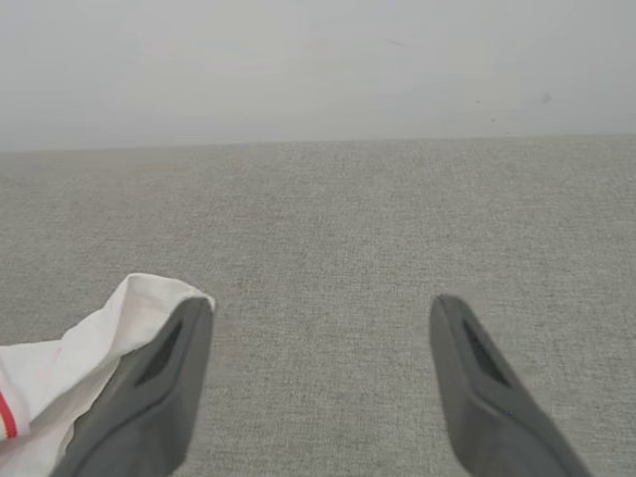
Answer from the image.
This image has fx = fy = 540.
Input: Depth estimate for the point at [399, 340], please. Answer in cm.
Output: ~25.0 centimeters
Input: Is the point at [87, 253] or the point at [482, 463] the nearer one?
Output: The point at [482, 463]
Input: How far off is the point at [391, 272] from whoever took this picture? Answer in cm.
Output: ~28.6 centimeters
Input: Estimate depth: the point at [514, 267]. Answer in cm.
Output: ~28.2 centimeters
Input: Could you tell me how far apart the point at [514, 267] and the point at [482, 463] really are? Answer in cm.
Output: ~21.7 centimeters
Input: Along the viewing direction, how far away is the point at [427, 224]? Answer in cm.
Output: ~31.7 centimeters
Input: Is distance camera to the point at [452, 175] smaller than 30 centimeters? Return a boolean.
Output: False
